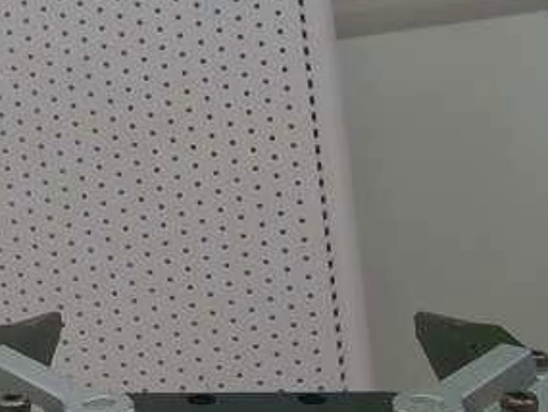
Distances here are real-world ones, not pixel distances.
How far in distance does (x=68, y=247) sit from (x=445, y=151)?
0.660 m

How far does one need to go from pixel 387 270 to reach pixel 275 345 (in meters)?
0.540

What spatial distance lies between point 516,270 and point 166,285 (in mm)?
668

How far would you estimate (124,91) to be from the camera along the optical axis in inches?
25.46

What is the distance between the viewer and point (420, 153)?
115.0 cm

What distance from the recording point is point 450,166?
1.148m

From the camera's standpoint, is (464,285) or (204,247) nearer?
(204,247)

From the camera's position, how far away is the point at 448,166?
3.768 ft

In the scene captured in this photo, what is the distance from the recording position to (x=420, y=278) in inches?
46.18

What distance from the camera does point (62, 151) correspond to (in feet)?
2.151

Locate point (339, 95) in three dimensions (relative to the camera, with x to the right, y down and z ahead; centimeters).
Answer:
(5.6, -9.6, 66.1)

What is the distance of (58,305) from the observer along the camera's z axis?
2.196 ft

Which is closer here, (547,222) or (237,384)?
(237,384)

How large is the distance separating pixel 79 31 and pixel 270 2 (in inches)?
6.61

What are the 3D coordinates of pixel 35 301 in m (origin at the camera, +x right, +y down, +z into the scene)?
(-0.215, 0.086, 0.671)

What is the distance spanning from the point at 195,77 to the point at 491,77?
0.623 meters

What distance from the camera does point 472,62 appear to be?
3.698ft

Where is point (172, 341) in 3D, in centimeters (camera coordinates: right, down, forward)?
(-9.0, 11.9, 66.9)

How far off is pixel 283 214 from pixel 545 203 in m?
0.623

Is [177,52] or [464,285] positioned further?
[464,285]

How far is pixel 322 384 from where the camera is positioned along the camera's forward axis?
0.663 meters
